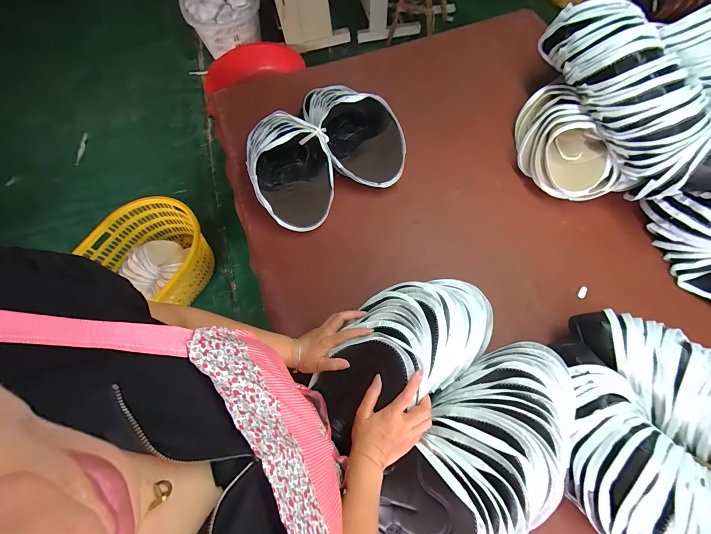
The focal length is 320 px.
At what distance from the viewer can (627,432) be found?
0.517 m

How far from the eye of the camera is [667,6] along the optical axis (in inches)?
56.53

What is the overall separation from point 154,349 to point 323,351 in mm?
379

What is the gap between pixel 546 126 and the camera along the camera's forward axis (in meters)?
0.782

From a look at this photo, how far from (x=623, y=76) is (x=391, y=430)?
2.776ft

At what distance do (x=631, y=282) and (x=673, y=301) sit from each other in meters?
0.087

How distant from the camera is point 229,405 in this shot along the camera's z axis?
259 mm

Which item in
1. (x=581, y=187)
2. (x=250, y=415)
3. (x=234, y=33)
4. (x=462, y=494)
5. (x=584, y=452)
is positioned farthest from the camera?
(x=234, y=33)

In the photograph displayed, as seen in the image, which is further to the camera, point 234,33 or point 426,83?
point 234,33

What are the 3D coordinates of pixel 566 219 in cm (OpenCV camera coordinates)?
(53.6, -12.1, 81.0)

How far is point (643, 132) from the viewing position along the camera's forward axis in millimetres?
664

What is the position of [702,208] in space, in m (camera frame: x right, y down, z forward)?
(0.726, -0.123, 0.665)

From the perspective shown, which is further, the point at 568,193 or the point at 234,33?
the point at 234,33

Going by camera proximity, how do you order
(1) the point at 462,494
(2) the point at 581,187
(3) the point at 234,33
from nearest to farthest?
(1) the point at 462,494, (2) the point at 581,187, (3) the point at 234,33

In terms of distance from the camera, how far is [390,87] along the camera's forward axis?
1.086m

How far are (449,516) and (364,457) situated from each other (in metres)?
0.146

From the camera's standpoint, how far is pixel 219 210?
1707 millimetres

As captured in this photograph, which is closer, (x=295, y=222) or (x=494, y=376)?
(x=494, y=376)

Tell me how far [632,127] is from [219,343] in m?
0.891

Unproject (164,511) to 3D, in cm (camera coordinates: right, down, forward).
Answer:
(-11.3, 14.4, 18.8)

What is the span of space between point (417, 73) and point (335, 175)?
0.488m

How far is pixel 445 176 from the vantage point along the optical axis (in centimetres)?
84.9

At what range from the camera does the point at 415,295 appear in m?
0.628
